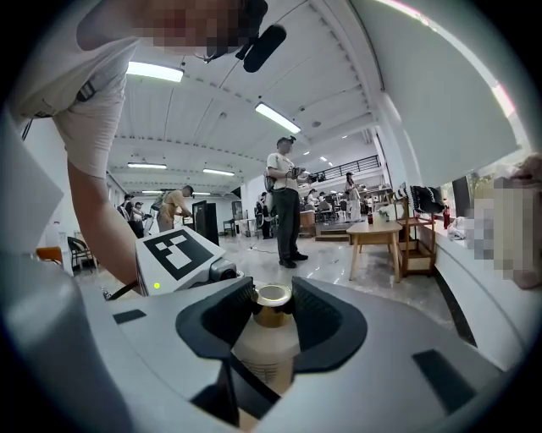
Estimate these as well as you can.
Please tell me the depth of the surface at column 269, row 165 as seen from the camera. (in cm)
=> 160.2 cm
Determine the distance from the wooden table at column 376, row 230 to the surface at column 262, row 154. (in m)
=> 4.139 m
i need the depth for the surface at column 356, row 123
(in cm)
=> 251.1 cm
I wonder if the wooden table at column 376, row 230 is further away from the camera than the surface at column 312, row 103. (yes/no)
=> no
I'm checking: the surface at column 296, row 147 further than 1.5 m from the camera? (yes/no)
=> yes
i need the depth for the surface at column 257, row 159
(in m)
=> 4.476 m
